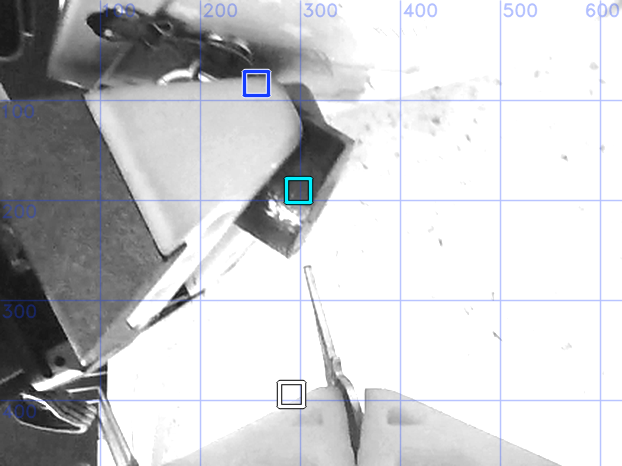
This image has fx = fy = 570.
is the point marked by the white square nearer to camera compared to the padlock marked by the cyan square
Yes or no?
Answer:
No.
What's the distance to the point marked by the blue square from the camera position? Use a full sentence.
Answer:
From the lens, the point marked by the blue square is about 0.118 m away.
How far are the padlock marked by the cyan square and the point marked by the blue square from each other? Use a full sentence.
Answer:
The direct distance between the padlock marked by the cyan square and the point marked by the blue square works out to 0.025 m.
